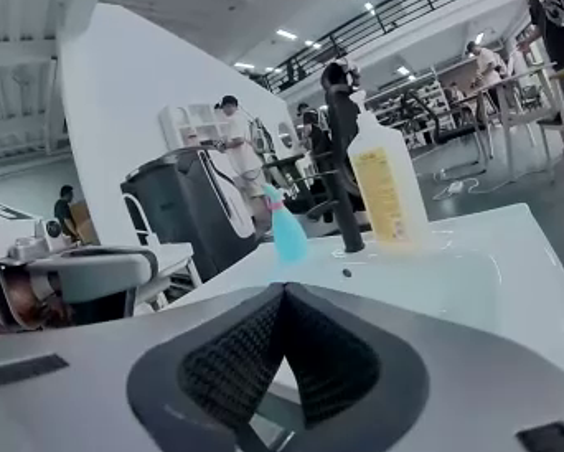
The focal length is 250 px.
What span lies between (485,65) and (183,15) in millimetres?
7099

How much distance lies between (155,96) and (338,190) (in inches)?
125.42

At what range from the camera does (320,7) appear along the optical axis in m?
5.225

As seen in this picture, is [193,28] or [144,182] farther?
[193,28]

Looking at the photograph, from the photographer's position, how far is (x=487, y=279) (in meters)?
0.303

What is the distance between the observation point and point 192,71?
10.334 ft

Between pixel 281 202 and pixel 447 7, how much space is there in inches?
238.01

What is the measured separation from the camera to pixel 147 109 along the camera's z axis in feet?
8.553

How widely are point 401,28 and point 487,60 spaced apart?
228.2 centimetres

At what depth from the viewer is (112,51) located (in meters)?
2.172

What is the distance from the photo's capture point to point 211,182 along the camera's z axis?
1824 millimetres

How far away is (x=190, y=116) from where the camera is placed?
9.868ft

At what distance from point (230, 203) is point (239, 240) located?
0.295 metres

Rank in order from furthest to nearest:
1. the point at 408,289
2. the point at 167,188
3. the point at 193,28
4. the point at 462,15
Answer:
the point at 193,28 > the point at 462,15 > the point at 167,188 > the point at 408,289

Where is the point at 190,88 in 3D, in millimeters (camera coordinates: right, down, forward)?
(-1364, -1944, 3119)

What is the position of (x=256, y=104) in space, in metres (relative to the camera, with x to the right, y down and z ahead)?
(-0.492, -2.242, 4.259)

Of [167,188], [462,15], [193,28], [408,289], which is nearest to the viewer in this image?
[408,289]

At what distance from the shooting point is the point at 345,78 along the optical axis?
1220mm

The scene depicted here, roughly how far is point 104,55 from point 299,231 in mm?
3225

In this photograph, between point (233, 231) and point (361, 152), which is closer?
point (361, 152)

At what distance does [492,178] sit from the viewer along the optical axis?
170.1cm

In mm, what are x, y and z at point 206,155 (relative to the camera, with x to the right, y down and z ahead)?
(-582, -521, 1816)

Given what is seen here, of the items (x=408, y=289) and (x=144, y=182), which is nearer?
(x=408, y=289)
